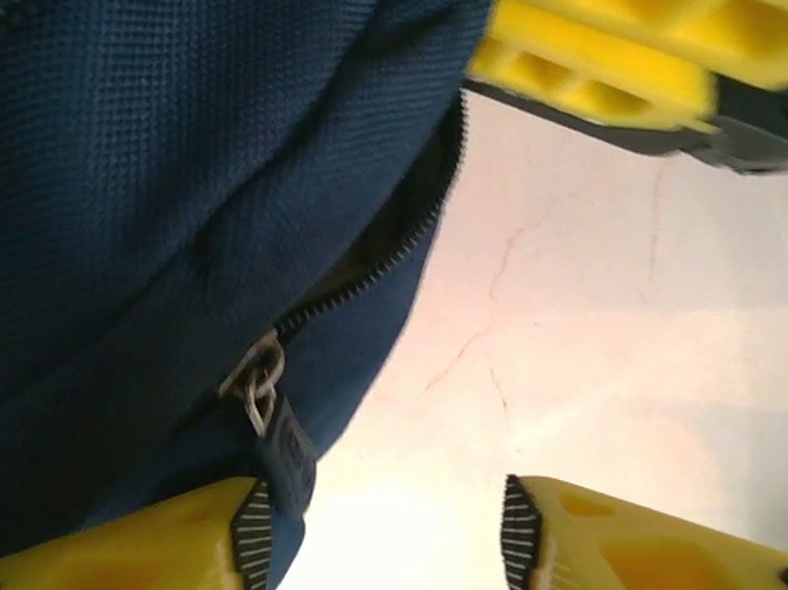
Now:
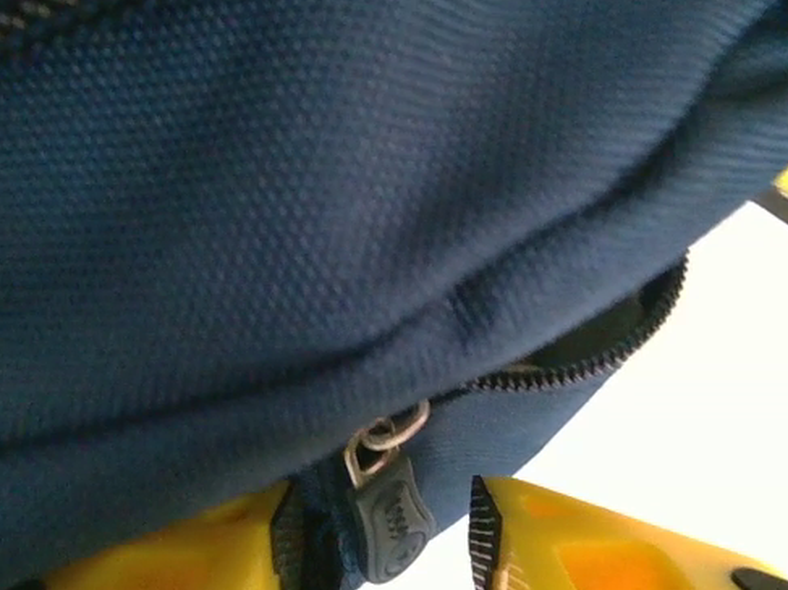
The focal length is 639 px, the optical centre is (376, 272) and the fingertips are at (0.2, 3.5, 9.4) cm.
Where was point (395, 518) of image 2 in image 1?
[295, 449]
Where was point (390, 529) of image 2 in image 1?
[295, 461]
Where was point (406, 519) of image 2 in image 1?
[301, 447]
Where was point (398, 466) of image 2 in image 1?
[281, 406]
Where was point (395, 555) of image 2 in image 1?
[304, 482]
